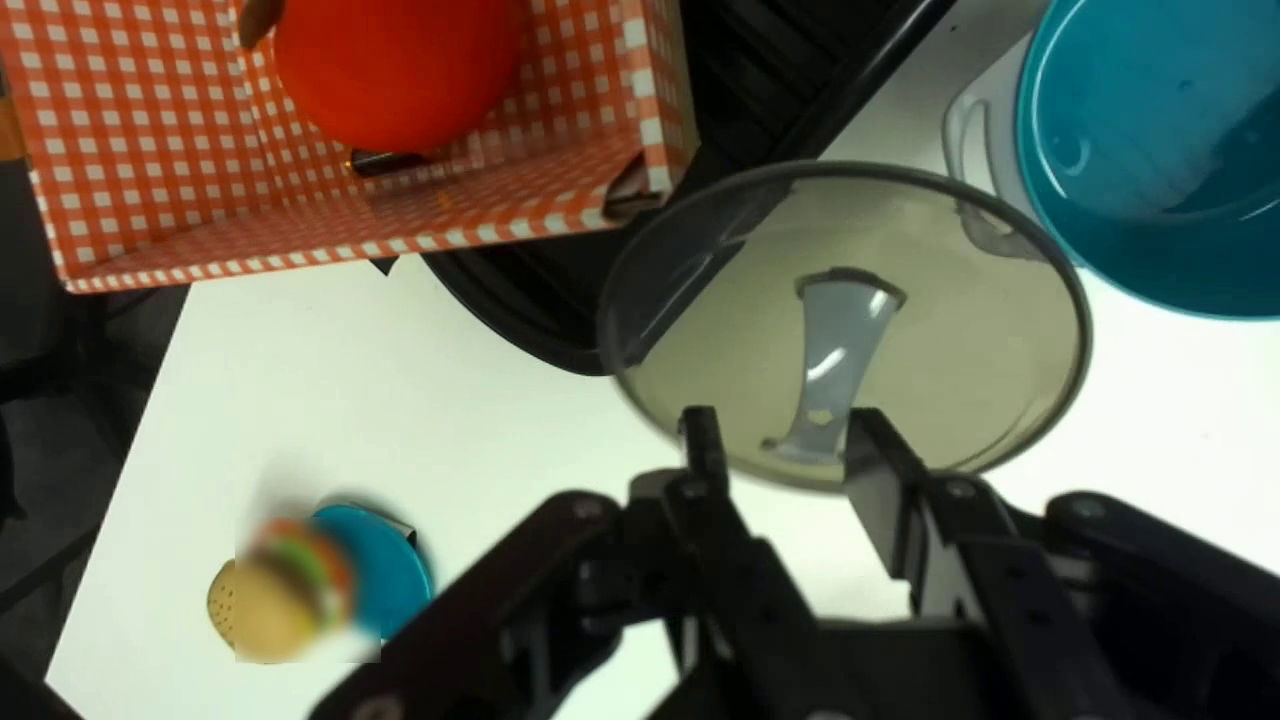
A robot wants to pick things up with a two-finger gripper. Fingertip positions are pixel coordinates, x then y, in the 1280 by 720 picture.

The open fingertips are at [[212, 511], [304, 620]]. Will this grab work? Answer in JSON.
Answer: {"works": false, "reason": "finger_hits_object"}

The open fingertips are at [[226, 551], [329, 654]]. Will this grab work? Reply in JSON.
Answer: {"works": true}

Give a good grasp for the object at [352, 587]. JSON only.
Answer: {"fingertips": [[238, 537], [337, 642]]}

